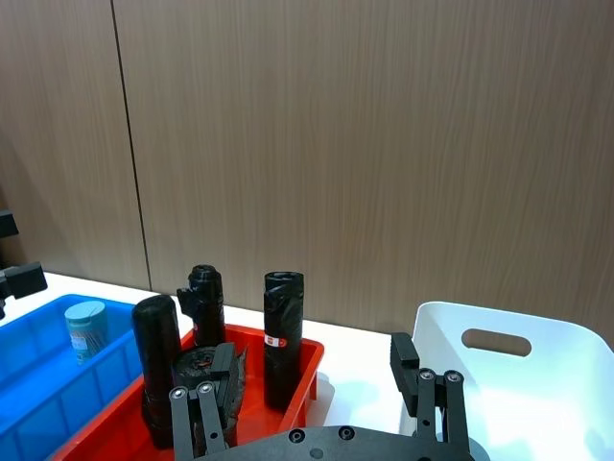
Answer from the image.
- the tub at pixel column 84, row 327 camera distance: 494 millimeters
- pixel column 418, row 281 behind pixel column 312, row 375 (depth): 160 millimeters
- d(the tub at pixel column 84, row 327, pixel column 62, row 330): 104 millimeters
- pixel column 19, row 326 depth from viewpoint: 503 millimeters
